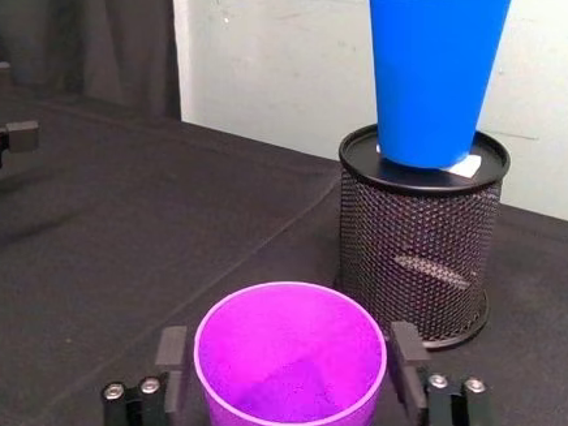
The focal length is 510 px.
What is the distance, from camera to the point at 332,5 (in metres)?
0.75

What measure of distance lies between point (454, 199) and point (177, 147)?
14.37 inches

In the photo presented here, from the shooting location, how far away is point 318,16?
0.77 meters

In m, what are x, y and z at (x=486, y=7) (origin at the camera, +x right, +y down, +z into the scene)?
(0.081, -0.083, 0.204)

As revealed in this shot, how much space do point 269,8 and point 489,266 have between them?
24.19 inches

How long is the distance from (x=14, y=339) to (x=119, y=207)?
158mm

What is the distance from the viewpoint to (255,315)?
17.1cm

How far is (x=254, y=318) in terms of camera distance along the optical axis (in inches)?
6.72

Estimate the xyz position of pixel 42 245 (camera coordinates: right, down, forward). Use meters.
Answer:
(-0.178, 0.024, 0.369)

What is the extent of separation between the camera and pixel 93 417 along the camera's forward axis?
0.24 m

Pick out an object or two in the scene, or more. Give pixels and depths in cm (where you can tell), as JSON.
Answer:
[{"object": "blue cup", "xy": [437, 72], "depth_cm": 21.9}, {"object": "black-clothed worktop", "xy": [97, 254], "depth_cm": 36.0}, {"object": "upright purple cup", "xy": [289, 377], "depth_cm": 18.0}, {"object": "black mesh holder", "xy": [421, 233]}]

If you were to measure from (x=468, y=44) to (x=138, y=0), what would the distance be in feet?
2.50

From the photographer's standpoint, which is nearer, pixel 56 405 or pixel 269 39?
pixel 56 405

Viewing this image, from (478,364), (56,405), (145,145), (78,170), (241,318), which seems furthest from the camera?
(145,145)

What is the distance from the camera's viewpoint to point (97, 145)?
1.796ft

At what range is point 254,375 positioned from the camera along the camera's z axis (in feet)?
0.58

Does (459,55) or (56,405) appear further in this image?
(56,405)

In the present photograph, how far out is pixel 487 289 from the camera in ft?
1.07
